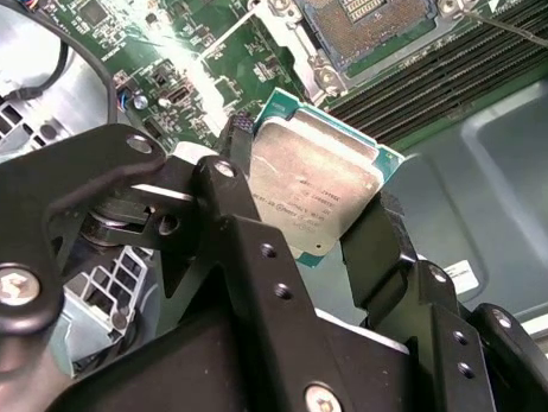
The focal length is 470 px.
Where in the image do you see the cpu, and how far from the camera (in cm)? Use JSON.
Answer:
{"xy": [312, 183], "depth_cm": 14.9}

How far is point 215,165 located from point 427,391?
68mm

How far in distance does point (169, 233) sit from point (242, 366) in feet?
0.162

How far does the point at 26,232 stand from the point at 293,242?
0.101 meters

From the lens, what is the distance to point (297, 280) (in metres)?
0.086

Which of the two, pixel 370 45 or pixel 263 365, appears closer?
pixel 263 365

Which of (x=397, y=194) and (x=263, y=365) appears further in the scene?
(x=397, y=194)

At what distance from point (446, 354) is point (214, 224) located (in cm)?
5.2

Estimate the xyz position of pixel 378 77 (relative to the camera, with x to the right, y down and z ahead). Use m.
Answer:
(0.059, -0.072, 0.262)

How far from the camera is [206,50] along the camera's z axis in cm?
25.8

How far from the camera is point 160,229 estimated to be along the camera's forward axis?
0.374 ft

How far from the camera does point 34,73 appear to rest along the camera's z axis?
0.278 m

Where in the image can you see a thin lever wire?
(526, 33)

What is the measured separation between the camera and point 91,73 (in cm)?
28.0

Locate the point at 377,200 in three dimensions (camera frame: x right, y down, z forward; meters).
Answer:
(0.033, -0.002, 0.149)

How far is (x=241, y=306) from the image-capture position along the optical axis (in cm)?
7.9

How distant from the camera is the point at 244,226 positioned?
0.093 meters

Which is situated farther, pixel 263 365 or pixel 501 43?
pixel 501 43

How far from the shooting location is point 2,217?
0.074m
